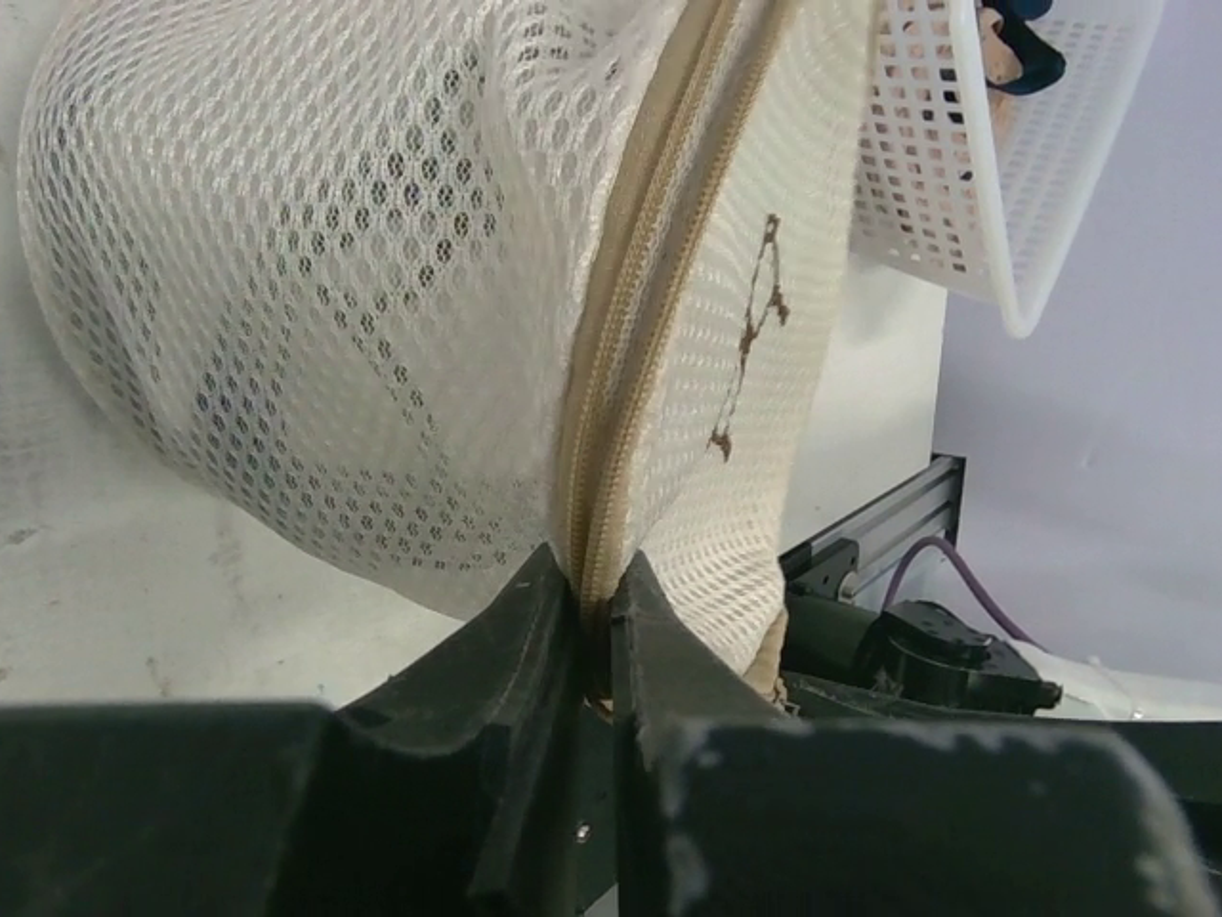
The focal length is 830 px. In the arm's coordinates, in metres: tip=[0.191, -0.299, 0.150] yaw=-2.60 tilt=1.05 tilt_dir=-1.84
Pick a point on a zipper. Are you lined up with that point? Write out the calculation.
Zipper: at (631, 314)
Spot straight below the gripper: (225, 451)
Offset right in the picture: about -0.016 m, after correcting for the viewing angle (in raw pixels, the point is right of the landing spot)
Offset up in the picture: about 0.046 m
Picture right, in the arm's axes = (cos(yaw), sin(yaw)) = (cos(-2.60), sin(-2.60)) = (-0.857, -0.516)
Picture up, in the arm's axes = (-sin(yaw), cos(yaw)) = (0.516, -0.857)
Move = offset right * picture right + offset up * picture up = -0.016 * (-0.857, -0.516) + 0.046 * (0.516, -0.857) = (0.037, -0.031) m
Goal = tip + move = (0.191, -0.299) + (0.037, -0.031) = (0.228, -0.330) m
Length of the move = sqrt(0.037^2 + (-0.031)^2) = 0.048 m
Lined up (within 0.02 m)? 0.048 >= 0.02, so no
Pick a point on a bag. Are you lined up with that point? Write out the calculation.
Bag: at (434, 237)
Spot straight below the gripper: (225, 451)
Offset right in the picture: about -0.016 m, after correcting for the viewing angle (in raw pixels, the point is right of the landing spot)
Offset up in the picture: about 0.056 m
Picture right, in the arm's axes = (cos(yaw), sin(yaw)) = (cos(-2.60), sin(-2.60)) = (-0.857, -0.516)
Picture up, in the arm's axes = (-sin(yaw), cos(yaw)) = (0.516, -0.857)
Move = offset right * picture right + offset up * picture up = -0.016 * (-0.857, -0.516) + 0.056 * (0.516, -0.857) = (0.043, -0.040) m
Goal = tip + move = (0.191, -0.299) + (0.043, -0.040) = (0.234, -0.339) m
Length of the move = sqrt(0.043^2 + (-0.040)^2) = 0.059 m
Lined up (within 0.02 m)? 0.059 >= 0.02, so no
